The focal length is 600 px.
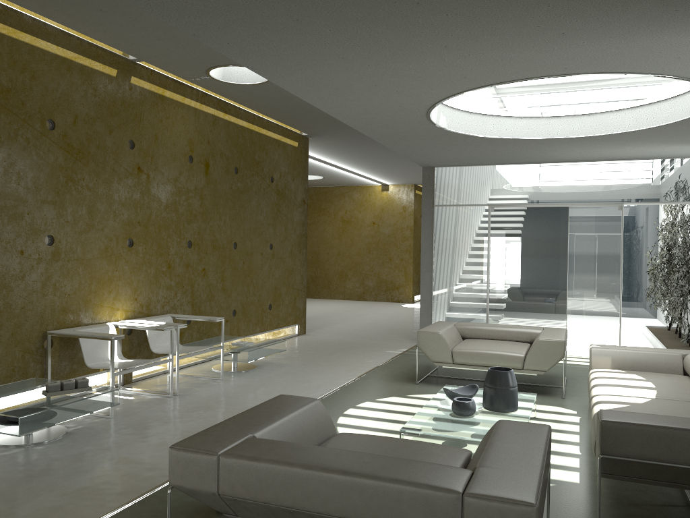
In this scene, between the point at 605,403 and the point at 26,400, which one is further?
the point at 26,400

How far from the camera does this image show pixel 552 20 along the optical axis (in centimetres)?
334

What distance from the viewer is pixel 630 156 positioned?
785 cm

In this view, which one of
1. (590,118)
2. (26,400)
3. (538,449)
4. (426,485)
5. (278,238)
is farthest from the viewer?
(278,238)

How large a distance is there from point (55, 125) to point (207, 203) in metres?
2.34

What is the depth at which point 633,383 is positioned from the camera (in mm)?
4530

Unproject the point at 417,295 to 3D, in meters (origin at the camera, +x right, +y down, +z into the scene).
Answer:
(2.08, 1.05, 17.14)

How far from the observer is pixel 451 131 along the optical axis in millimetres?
6430

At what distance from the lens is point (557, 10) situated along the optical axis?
3199 millimetres

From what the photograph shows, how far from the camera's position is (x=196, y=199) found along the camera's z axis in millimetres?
7150

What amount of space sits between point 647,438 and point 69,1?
194 inches

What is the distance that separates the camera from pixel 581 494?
11.5ft

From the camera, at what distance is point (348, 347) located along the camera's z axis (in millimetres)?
8758

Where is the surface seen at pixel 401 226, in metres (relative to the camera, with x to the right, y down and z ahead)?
(1.57, -0.89, 16.64)

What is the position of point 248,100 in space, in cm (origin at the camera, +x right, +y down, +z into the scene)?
(-123, -202, 763)

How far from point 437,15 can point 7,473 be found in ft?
12.2

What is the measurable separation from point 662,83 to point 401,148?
3022mm

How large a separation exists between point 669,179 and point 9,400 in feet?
25.8

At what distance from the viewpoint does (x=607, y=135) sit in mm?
6512

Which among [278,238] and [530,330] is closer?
[530,330]

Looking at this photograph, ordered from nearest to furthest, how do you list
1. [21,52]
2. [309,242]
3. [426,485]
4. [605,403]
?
[426,485] → [605,403] → [21,52] → [309,242]

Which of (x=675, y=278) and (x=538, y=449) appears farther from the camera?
(x=675, y=278)

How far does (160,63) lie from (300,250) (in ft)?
14.1
